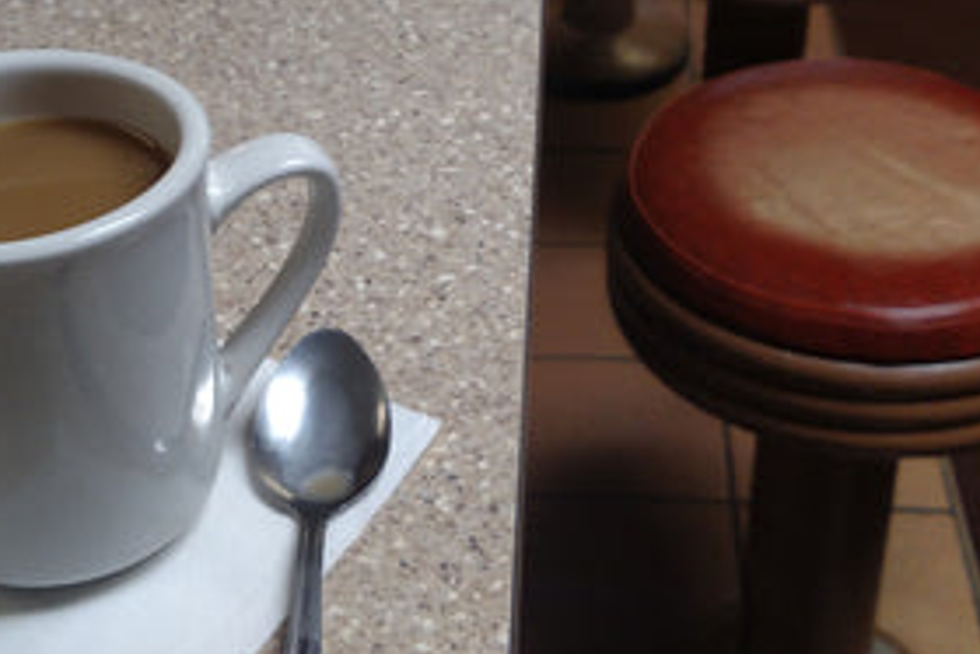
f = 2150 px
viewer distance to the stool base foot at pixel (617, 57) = 2.99m
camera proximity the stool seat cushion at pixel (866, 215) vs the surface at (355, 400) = the surface at (355, 400)
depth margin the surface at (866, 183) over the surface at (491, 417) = 0.41m
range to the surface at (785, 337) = 1.45m
